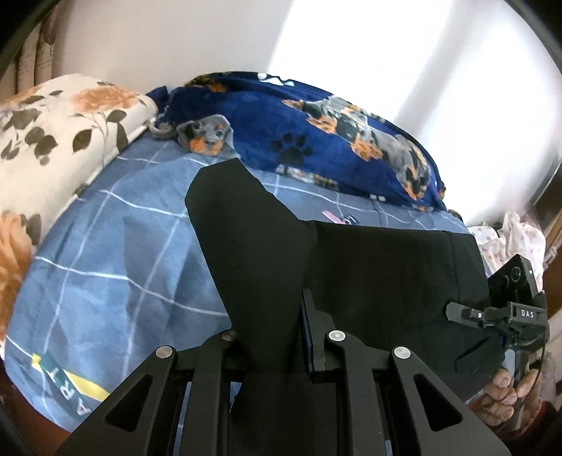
Has the navy dog-print blanket @ (x=316, y=140) got more than 8 in of space between it and the camera?
Answer:
Yes.
the depth at the spot at (x=131, y=84)? A rough figure will do.
Answer:
Approx. 15 in.
Find the distance between the black pants @ (x=386, y=267) and the camera. A rough figure will do.
Answer:
Approx. 6 in.
What distance is the spot at (x=234, y=82) from the camera at? A rough figure will do.
Answer:
Approx. 15 in.
